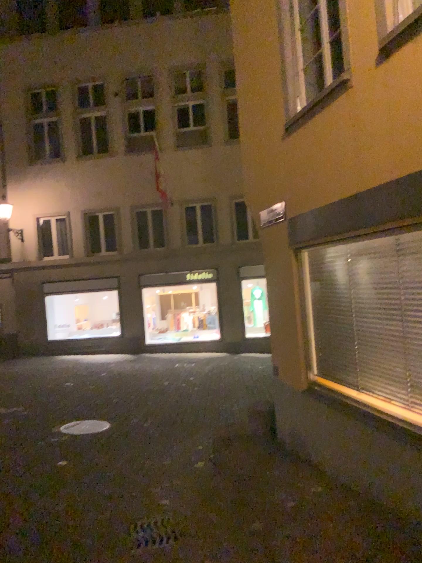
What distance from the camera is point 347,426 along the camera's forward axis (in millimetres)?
3986

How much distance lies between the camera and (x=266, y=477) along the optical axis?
4465mm

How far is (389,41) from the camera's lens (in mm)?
3096

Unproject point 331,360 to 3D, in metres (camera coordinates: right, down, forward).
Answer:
(1.21, 0.84, 4.62)

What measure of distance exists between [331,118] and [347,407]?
2500mm

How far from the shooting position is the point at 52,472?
16.3ft

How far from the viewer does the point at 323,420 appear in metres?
4.32

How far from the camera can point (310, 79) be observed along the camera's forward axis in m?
4.48

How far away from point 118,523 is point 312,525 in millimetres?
1561

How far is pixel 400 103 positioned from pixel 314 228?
148 centimetres

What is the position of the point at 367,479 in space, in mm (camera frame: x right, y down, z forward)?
(1245, 1618, 3703)

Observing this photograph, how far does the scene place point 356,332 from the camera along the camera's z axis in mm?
4148

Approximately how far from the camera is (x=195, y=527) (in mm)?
3629

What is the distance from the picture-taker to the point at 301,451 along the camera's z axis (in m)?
4.75

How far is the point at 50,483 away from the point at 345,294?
11.3ft

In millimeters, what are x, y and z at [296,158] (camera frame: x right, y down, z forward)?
(845, -1140, 4551)

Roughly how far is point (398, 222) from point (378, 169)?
17.3 inches
